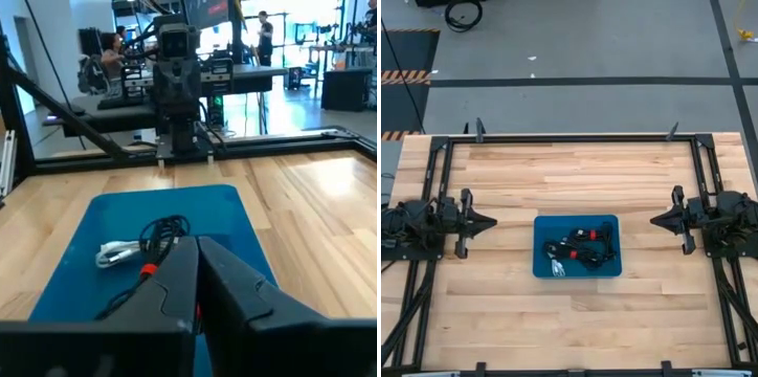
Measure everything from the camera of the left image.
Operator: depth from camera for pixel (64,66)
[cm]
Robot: 478.2 centimetres
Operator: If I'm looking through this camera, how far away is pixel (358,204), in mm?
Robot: 517 millimetres
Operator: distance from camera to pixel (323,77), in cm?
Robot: 475.4 centimetres
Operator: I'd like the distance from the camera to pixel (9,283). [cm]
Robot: 38.5 centimetres
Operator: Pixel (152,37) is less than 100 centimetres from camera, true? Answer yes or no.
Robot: yes
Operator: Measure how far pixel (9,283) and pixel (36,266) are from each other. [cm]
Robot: 3.7 centimetres
